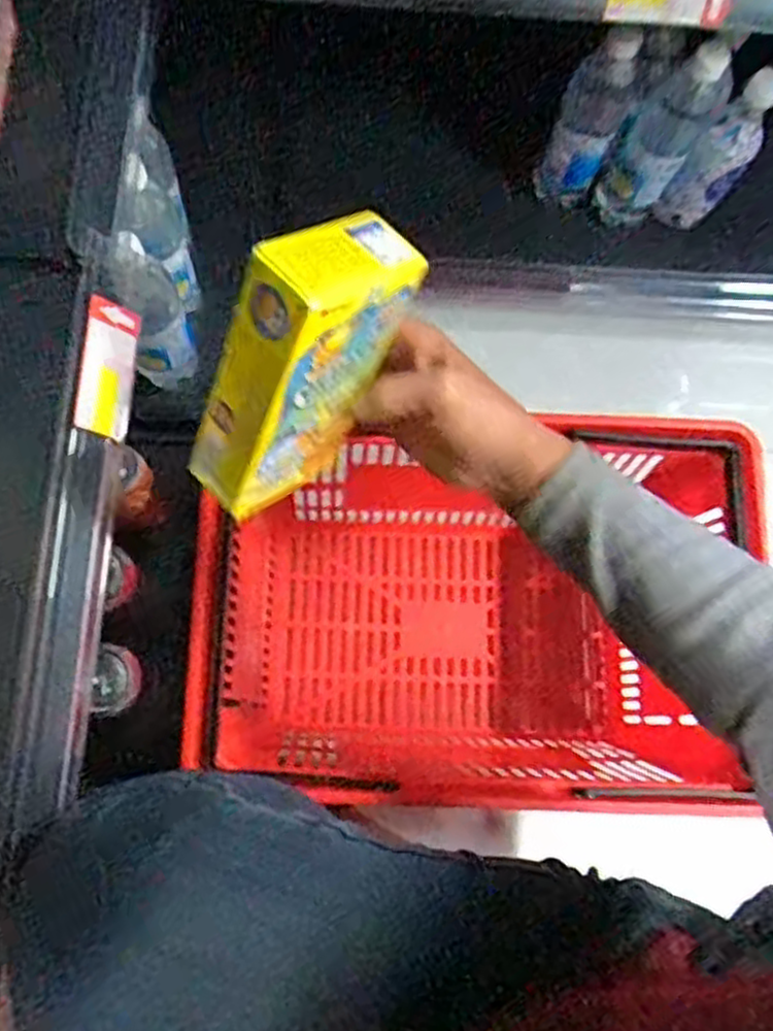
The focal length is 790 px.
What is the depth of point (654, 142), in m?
0.816
